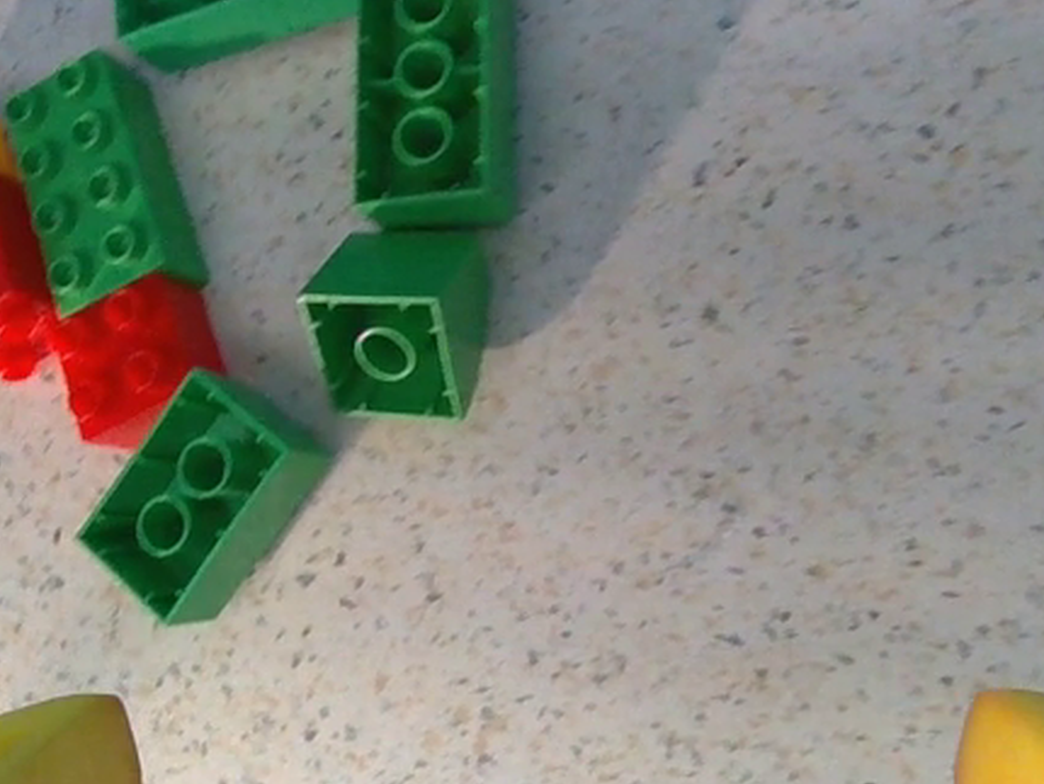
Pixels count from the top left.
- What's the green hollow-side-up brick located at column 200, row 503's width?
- Looks like 3.6 cm.
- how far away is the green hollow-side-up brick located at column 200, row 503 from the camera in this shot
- 21.1 cm or so.
